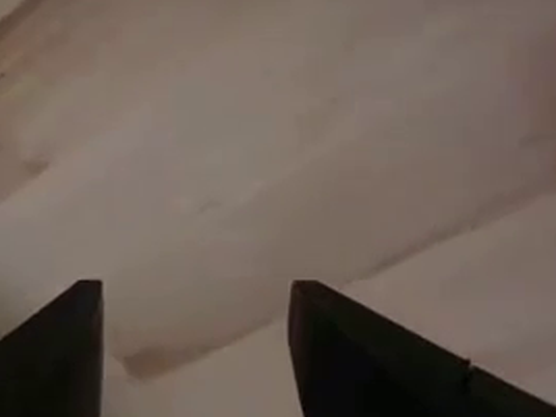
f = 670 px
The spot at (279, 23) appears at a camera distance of 19.2 centimetres.
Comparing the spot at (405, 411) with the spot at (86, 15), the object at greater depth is the spot at (86, 15).
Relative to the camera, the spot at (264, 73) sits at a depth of 19.9 centimetres.
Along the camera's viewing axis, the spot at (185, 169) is 21.6 centimetres out.
